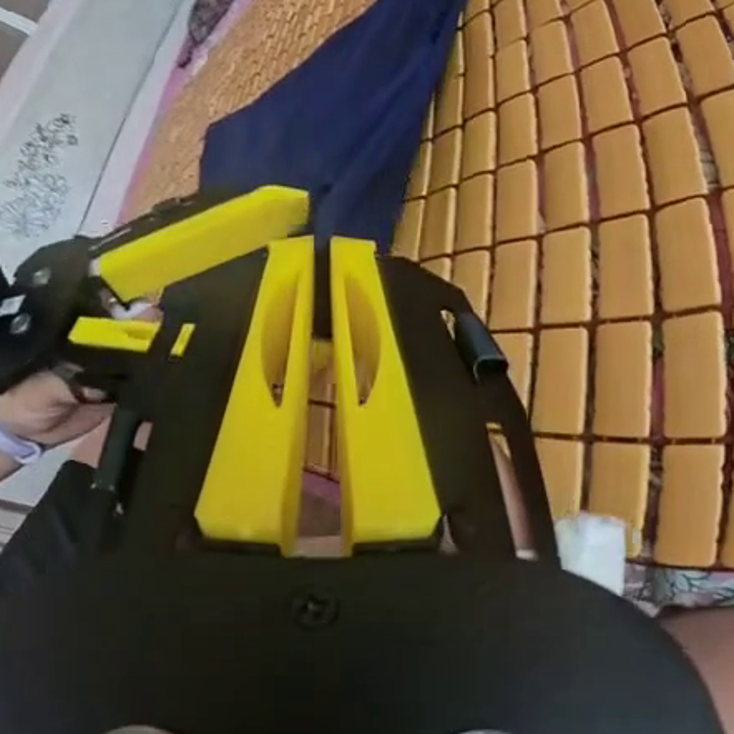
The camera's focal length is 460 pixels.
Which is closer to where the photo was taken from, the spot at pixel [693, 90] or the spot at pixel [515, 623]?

the spot at pixel [515, 623]

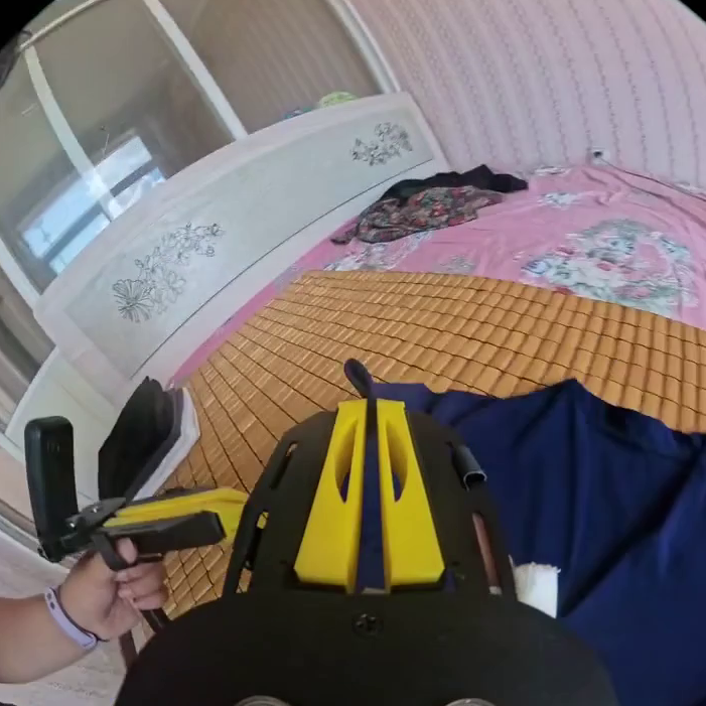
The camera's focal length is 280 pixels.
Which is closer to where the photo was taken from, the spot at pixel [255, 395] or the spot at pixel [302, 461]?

the spot at pixel [302, 461]

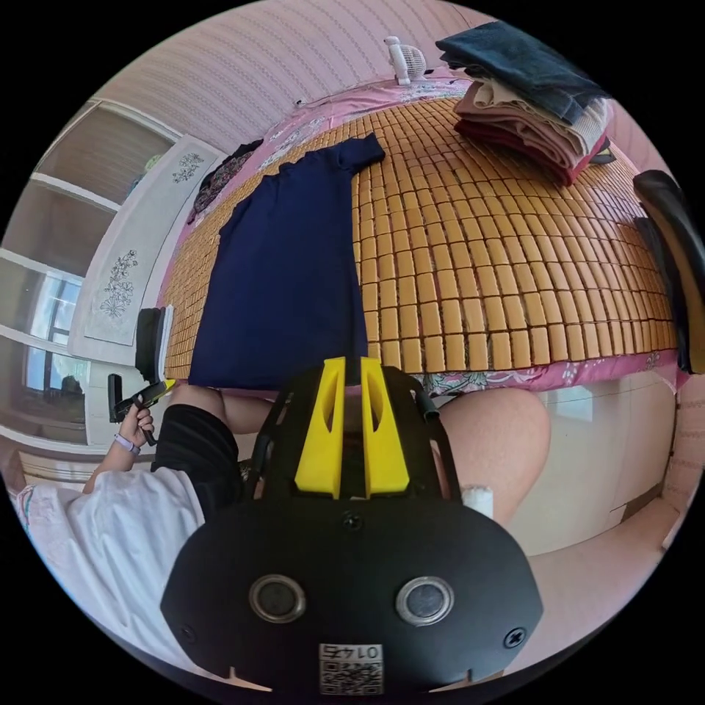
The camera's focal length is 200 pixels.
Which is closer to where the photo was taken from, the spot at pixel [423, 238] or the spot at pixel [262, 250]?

the spot at pixel [423, 238]

